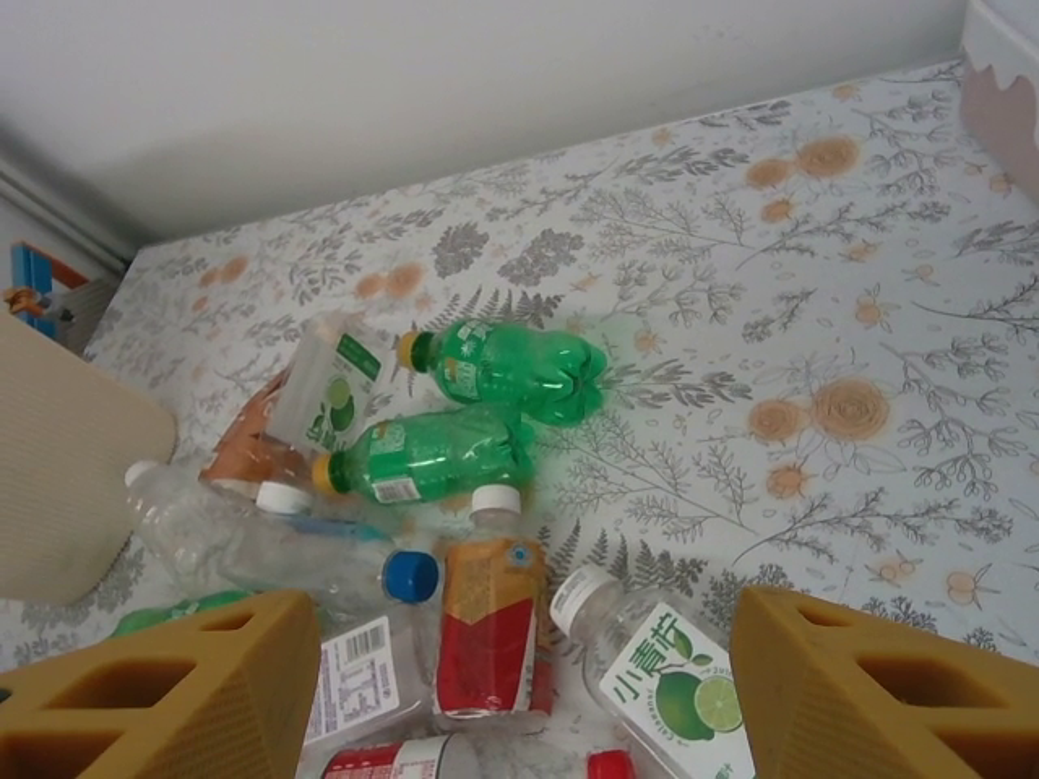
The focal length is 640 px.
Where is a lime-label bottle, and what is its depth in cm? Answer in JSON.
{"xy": [434, 455], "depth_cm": 40.3}
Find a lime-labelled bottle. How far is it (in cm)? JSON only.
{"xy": [546, 374], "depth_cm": 40.1}
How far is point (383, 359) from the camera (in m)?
0.55
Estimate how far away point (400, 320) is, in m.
0.56
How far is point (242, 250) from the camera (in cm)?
74.1
